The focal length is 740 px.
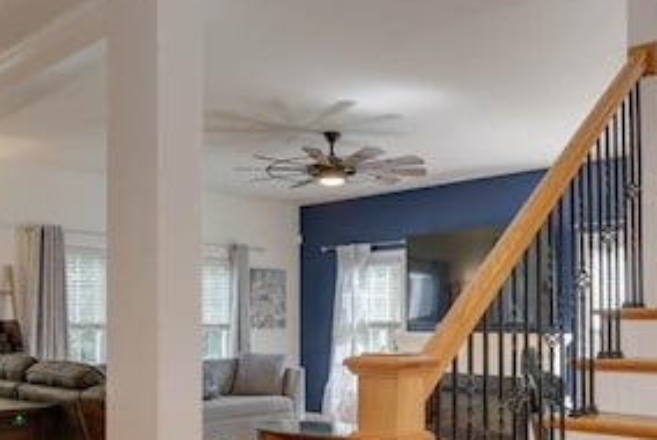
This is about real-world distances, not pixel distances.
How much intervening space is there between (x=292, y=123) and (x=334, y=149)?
2.43 ft

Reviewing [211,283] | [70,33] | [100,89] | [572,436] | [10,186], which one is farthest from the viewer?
[211,283]

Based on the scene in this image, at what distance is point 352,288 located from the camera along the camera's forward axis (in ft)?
27.7

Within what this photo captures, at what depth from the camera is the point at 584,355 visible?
2569 millimetres

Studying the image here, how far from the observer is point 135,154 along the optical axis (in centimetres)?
312

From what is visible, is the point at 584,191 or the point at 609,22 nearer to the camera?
the point at 584,191

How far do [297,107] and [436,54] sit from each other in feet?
4.18

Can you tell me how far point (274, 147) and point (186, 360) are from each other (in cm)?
343

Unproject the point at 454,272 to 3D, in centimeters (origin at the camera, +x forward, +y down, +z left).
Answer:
(732, 53, -123)

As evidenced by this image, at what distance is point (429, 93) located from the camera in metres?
4.92

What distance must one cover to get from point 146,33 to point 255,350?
231 inches

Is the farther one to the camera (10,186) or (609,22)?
(10,186)

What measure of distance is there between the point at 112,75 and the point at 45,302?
12.6 feet

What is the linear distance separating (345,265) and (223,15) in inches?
203

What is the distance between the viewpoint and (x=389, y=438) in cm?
163

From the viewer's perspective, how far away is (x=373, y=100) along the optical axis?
508 cm

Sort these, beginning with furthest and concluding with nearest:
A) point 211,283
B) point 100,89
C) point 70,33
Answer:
point 211,283, point 100,89, point 70,33

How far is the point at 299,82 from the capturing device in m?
4.63

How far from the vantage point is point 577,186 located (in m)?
2.61

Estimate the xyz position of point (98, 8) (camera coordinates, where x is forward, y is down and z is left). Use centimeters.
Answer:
(341, -94, 104)

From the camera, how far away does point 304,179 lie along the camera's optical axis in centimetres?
738

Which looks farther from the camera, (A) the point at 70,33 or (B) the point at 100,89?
(B) the point at 100,89

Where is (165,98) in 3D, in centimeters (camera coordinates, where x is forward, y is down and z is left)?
(305, -48, 66)
